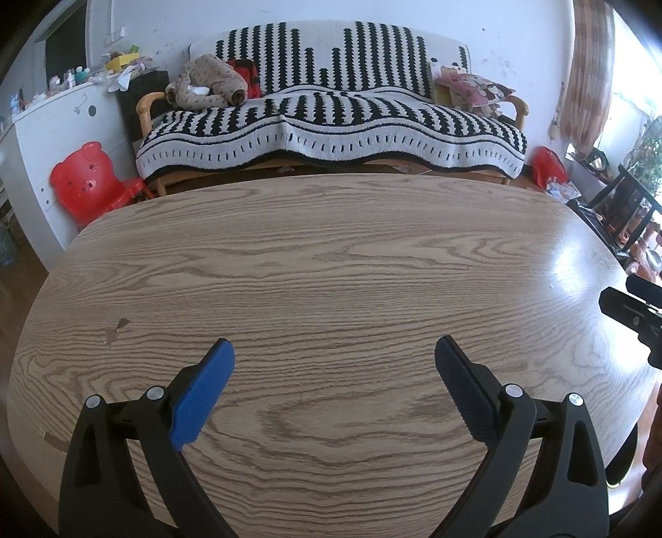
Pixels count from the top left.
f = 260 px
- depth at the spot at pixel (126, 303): 22.7 centimeters.
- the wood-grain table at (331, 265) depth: 27.2 centimeters.
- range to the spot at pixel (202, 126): 72.8 centimeters.
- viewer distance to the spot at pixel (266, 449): 14.5 centimeters.
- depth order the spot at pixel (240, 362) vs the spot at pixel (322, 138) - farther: The spot at pixel (322, 138).
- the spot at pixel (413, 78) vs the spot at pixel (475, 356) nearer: The spot at pixel (475, 356).
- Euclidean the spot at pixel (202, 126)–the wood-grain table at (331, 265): 82.6 centimeters.
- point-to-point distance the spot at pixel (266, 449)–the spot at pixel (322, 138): 84.9 centimeters.
